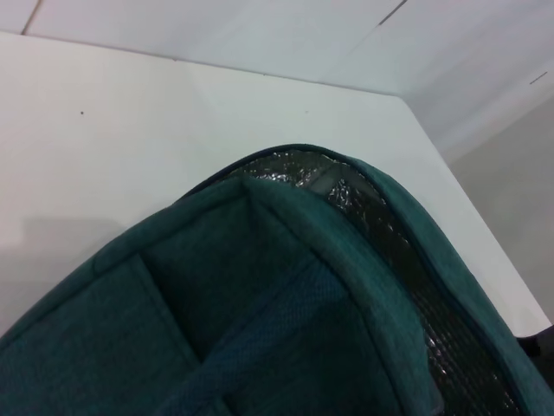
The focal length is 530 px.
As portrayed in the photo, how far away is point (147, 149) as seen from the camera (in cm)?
41.1

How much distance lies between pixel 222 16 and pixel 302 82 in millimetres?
206

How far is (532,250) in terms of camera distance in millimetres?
1481

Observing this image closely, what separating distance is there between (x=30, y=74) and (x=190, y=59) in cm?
17.3

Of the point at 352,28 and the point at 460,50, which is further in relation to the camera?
the point at 460,50

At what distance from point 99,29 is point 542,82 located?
1.082m

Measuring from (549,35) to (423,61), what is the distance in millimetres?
300

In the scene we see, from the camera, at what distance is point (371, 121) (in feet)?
2.468

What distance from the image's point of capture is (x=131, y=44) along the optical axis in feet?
1.489

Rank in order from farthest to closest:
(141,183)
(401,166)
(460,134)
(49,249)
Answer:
(460,134) → (401,166) → (141,183) → (49,249)

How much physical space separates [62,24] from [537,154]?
1346 millimetres

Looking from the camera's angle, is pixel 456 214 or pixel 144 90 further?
pixel 456 214

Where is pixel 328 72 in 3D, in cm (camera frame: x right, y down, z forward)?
(7.2, -17.5, 67.1)

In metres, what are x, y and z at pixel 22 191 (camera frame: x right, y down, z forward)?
(-0.149, -0.011, 0.318)

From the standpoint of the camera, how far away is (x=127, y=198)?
14.61 inches

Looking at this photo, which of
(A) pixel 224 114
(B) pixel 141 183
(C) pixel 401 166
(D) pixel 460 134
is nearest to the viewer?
(B) pixel 141 183

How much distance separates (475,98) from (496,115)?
0.817ft

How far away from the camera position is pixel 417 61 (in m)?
0.765

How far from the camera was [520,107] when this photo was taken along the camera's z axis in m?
1.314

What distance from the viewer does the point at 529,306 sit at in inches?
30.85

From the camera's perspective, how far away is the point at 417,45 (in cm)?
71.4

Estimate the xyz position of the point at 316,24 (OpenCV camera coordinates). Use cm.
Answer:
(4.7, -19.4, 55.5)

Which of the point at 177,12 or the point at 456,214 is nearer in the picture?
the point at 177,12
